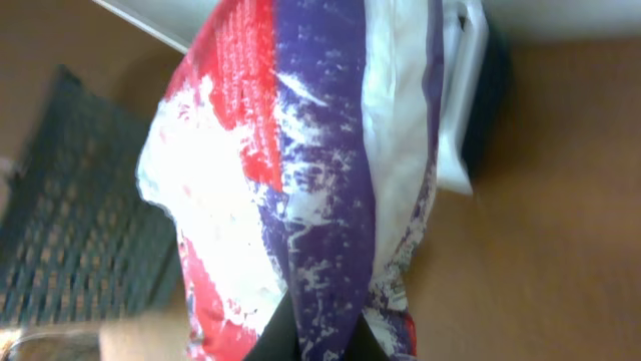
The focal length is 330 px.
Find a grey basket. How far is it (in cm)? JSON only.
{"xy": [90, 264], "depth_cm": 52.1}
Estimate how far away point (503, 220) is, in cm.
23.6
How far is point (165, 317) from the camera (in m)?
0.608
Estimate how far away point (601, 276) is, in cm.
18.8
